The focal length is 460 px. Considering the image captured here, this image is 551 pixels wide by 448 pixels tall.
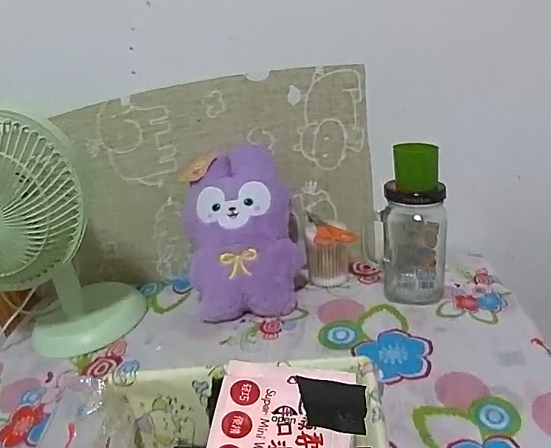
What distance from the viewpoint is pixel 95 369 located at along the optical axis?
0.478 m

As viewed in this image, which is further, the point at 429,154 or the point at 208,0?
the point at 208,0

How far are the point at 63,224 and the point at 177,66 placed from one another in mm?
264

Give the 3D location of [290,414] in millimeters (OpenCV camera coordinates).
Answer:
(4, 52, 118)

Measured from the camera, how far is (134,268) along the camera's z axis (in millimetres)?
676

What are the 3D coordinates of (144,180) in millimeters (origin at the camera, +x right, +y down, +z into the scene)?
(-184, -67, 633)

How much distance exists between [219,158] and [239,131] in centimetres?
4.7

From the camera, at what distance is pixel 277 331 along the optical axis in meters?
0.504

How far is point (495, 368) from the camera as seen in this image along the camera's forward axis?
39.5cm

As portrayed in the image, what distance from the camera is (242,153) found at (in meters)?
0.598

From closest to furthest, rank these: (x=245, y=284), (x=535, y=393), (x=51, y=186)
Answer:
(x=535, y=393), (x=51, y=186), (x=245, y=284)

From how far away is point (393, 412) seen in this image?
359 mm

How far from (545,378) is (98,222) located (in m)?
0.617

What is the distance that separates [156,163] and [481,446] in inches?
20.79

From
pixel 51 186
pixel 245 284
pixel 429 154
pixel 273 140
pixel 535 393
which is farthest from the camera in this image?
pixel 273 140

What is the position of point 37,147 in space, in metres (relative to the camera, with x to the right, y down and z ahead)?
(-0.230, -0.088, 0.406)

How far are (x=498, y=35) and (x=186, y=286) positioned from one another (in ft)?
1.886

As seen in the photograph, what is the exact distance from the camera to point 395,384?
0.393 m

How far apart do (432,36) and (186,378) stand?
20.54 inches

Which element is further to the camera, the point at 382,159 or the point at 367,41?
the point at 382,159

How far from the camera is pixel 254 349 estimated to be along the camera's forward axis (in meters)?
0.478

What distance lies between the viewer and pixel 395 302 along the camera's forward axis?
0.533 m

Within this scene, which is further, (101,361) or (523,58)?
(523,58)
